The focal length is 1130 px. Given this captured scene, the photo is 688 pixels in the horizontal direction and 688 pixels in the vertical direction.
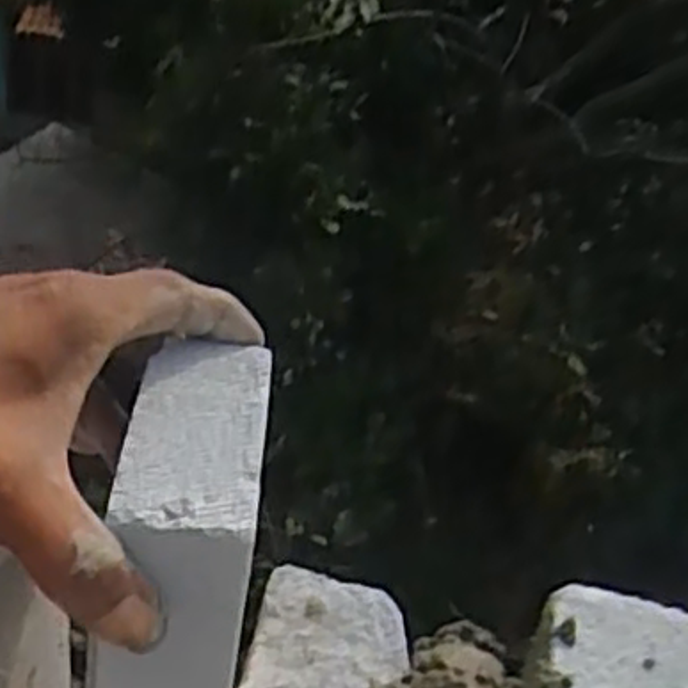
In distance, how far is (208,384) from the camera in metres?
0.361

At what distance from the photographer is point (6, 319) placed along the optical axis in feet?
1.023

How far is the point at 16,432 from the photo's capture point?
296mm

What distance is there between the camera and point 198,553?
307 millimetres

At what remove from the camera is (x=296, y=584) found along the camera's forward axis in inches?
16.85

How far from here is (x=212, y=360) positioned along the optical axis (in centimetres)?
37.4

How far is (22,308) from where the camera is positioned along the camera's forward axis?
315 mm

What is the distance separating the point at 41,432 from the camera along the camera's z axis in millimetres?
302
